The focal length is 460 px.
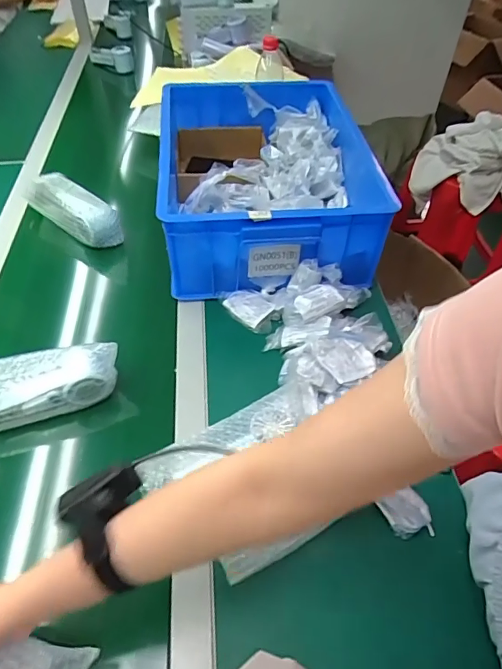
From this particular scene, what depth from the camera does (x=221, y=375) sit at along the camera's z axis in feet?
2.219

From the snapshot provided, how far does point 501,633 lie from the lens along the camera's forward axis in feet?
1.302

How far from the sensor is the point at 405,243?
4.565 feet

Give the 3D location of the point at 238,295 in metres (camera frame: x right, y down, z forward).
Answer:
(-0.020, -0.062, 0.732)

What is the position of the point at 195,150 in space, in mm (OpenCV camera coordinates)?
(-120, -398, 991)

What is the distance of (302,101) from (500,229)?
33.37 inches

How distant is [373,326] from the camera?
2.088ft

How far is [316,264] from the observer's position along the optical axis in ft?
2.236

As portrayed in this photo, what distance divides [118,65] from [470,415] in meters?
1.483

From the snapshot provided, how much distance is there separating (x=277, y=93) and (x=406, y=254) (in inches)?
28.09

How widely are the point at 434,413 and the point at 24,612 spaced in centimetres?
33.9

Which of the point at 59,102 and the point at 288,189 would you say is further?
the point at 59,102

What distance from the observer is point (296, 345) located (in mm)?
648

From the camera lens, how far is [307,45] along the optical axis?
1.419 meters

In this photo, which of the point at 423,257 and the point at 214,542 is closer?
the point at 214,542

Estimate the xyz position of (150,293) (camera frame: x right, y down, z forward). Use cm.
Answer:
(-20.1, -8.3, 92.4)

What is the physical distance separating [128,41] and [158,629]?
1685 millimetres

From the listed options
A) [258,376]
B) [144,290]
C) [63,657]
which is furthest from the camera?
[144,290]

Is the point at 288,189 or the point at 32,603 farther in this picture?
the point at 288,189

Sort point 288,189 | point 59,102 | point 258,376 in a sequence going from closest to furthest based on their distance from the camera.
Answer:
point 258,376 → point 288,189 → point 59,102

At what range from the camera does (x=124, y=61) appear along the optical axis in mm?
1334

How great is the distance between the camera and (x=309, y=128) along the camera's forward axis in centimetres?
87.1

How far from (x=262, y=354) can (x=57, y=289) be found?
2.687ft
